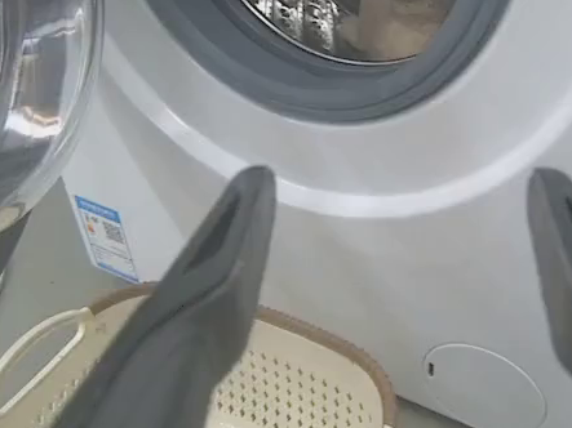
How far away from the viewer does the spot at pixel (519, 356) sit (inches)? Round it.
Approximately 20 in.

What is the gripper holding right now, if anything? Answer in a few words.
Nothing, its jaws are open.

For this image, is the cream perforated basket at (295, 395) less than 11 in away from the camera?
Nope.

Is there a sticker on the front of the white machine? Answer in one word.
Yes

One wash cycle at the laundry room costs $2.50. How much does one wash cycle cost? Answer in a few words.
$2.50 per cycle

farther from camera: the spot at pixel (307, 139) or the spot at pixel (3, 329)?
The spot at pixel (3, 329).

Guess how far the spot at pixel (171, 299) is from the lens. Answer in inches. Round it.
Approximately 3 in.

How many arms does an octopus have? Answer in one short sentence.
An octopus has eight arms.

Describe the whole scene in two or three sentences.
A white front-loading washing machine stands with its round door open, showing a shiny metal drum with something light brown inside. A cream perforated basket with a brown rim sits on the floor in front of it. Two dark gripper fingers reach into the view from the bottom and right.

